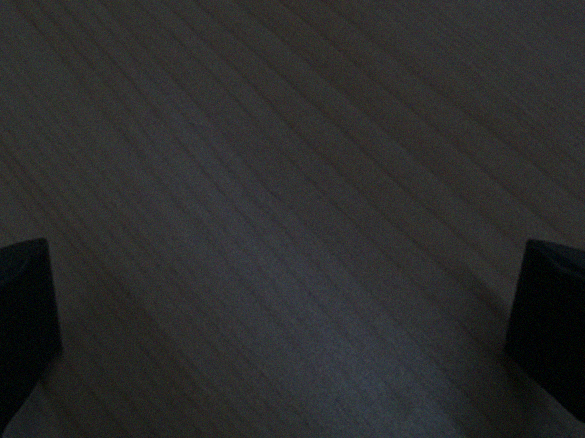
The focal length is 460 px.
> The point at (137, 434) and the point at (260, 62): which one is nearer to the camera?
I'd say the point at (137, 434).
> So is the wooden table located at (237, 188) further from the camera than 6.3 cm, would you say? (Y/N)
Y.
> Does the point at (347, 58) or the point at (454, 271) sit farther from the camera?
The point at (347, 58) is more distant.
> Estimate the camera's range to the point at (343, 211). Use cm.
Looks like 11.2 cm.
